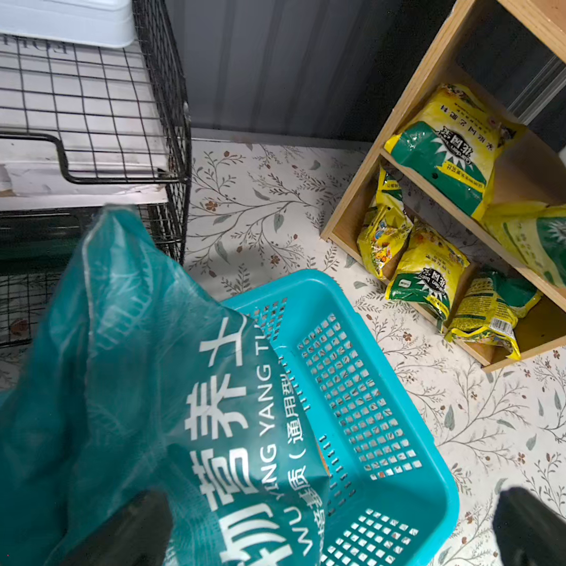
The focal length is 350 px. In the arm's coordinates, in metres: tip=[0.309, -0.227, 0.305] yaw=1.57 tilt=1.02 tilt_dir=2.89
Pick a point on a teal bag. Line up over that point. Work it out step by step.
Teal bag: pixel (150, 398)
Where the gripper would land: (266, 508)
Offset right in the picture ≈ -0.056 m
Offset up in the picture ≈ 0.039 m
Picture right, in the arm's axes = (cos(yaw), sin(yaw)) = (cos(1.57), sin(1.57)) = (0.001, 1.000)
Picture up, in the arm's axes = (-sin(yaw), cos(yaw)) = (-1.000, 0.001)
Move = offset right * picture right + offset up * picture up = -0.056 * (0.001, 1.000) + 0.039 * (-1.000, 0.001) = (-0.039, -0.056) m
Target = tip + move = (0.309, -0.227) + (-0.039, -0.056) = (0.270, -0.283) m
Distance to move = sqrt((-0.039)^2 + (-0.056)^2) = 0.068 m
Lined up before the move (within 0.02 m)? 0.068 >= 0.02, so no
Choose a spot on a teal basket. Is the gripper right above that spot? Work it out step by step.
Teal basket: pixel (391, 510)
Where the gripper would land: (266, 508)
Offset right in the picture ≈ 0.163 m
Offset up in the picture ≈ -0.001 m
Picture right, in the arm's axes = (cos(yaw), sin(yaw)) = (cos(1.57), sin(1.57)) = (0.001, 1.000)
Picture up, in the arm's axes = (-sin(yaw), cos(yaw)) = (-1.000, 0.001)
Move = offset right * picture right + offset up * picture up = 0.163 * (0.001, 1.000) + (-0.001) * (-1.000, 0.001) = (0.001, 0.163) m
Target = tip + move = (0.309, -0.227) + (0.001, 0.163) = (0.310, -0.064) m
Distance to move = sqrt(0.001^2 + 0.163^2) = 0.163 m
Lined up (within 0.02 m)? 0.163 >= 0.02, so no
